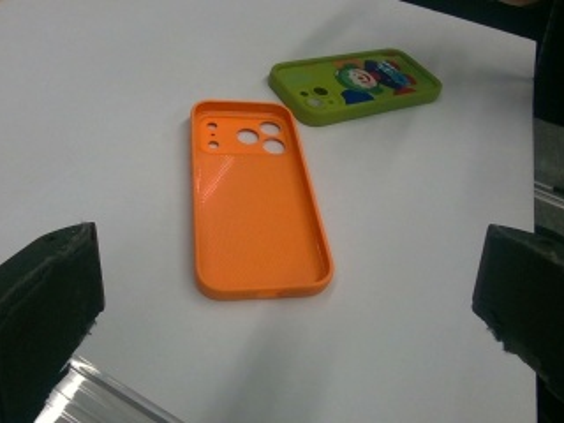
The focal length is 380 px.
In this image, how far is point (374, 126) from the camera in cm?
32.2

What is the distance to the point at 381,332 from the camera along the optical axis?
205 mm

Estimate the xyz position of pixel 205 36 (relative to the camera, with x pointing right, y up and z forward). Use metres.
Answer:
(-0.075, 0.171, 0.367)

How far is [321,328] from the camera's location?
0.20 metres

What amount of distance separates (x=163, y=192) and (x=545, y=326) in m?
0.21

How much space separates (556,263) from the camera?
0.07 meters

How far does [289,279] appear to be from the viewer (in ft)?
0.69

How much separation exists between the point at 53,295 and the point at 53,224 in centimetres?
16.4

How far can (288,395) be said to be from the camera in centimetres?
17.5

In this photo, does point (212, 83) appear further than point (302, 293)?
Yes

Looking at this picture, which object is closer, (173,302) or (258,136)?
(173,302)

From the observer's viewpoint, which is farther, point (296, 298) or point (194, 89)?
point (194, 89)

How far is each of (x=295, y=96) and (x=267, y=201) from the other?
4.29 inches

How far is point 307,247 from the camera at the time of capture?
0.745 feet

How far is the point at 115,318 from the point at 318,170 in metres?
0.16

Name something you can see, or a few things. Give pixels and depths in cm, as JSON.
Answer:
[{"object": "orange case", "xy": [254, 200], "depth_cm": 24.2}]

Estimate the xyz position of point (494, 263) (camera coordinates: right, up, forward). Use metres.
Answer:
(0.043, -0.011, 0.081)

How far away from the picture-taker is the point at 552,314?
0.07 metres
